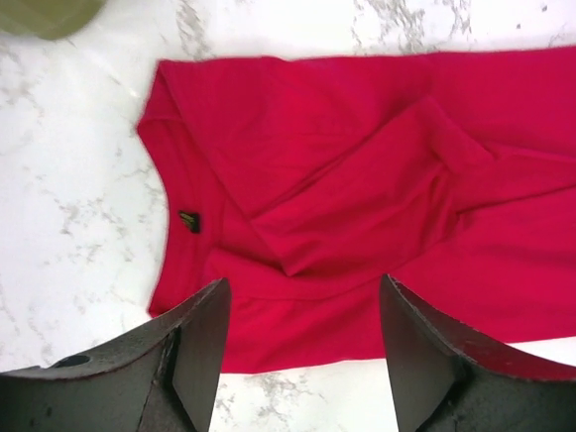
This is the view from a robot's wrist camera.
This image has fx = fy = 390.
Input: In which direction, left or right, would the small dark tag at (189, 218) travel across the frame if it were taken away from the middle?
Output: Left
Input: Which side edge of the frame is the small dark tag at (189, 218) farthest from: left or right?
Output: Right
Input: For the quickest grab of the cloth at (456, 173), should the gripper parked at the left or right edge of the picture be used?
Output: Right
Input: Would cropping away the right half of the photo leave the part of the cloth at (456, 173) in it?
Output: No
